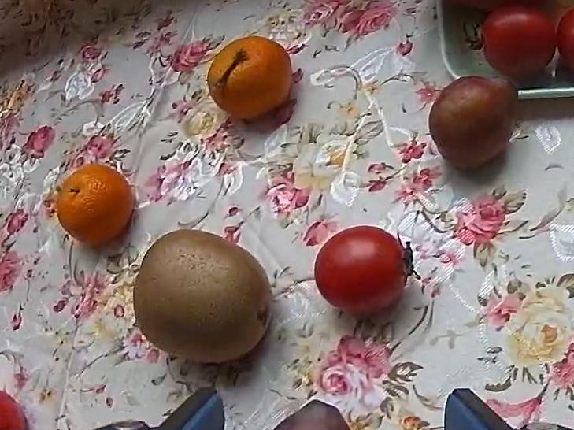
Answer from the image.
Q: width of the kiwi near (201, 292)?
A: About 2.1 in across.
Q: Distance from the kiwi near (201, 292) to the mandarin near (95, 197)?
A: Around 3.6 in, point to point.
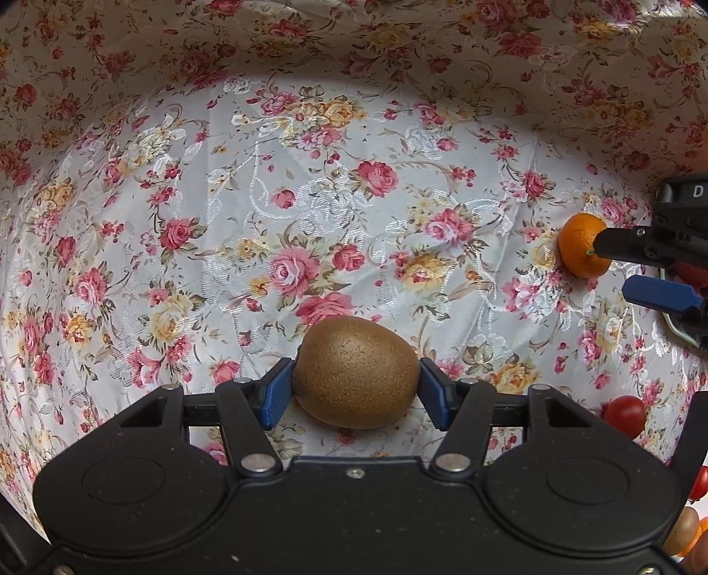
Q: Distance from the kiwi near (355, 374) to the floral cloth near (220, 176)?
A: Around 6.0 in, point to point.
